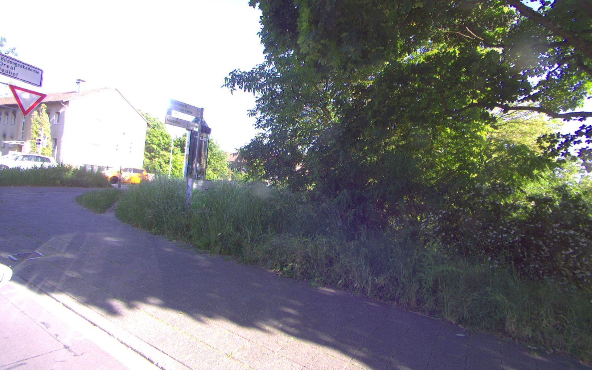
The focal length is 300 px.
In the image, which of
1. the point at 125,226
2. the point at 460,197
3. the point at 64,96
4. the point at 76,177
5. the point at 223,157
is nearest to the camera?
the point at 460,197

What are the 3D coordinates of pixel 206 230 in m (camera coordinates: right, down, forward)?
(-1.95, 0.78, 6.54)

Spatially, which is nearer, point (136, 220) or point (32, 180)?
point (136, 220)

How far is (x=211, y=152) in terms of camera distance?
43.9 m

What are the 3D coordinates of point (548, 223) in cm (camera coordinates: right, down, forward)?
(535, 61, 648)

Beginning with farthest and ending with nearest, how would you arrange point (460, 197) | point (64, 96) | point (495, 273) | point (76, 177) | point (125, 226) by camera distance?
1. point (64, 96)
2. point (76, 177)
3. point (125, 226)
4. point (460, 197)
5. point (495, 273)

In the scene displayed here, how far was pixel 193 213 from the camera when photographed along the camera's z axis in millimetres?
7095

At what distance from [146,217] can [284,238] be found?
3468 mm

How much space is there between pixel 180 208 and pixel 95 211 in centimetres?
327

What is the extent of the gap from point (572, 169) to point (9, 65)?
1574 inches

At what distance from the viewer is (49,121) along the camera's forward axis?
110 ft

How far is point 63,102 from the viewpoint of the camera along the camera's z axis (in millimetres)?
31538

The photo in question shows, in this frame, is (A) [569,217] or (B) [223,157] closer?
(A) [569,217]

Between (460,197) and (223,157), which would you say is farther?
(223,157)

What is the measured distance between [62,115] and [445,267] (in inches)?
1580

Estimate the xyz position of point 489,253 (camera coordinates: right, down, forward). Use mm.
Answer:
(4102, 1232, 6483)

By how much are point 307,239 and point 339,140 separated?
2882 mm

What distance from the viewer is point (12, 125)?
37729 mm

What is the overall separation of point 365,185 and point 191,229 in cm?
581

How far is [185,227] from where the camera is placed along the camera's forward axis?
22.1 feet

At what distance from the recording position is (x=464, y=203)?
6.88 meters

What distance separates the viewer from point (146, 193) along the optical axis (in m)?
7.83

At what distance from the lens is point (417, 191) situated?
7302 millimetres
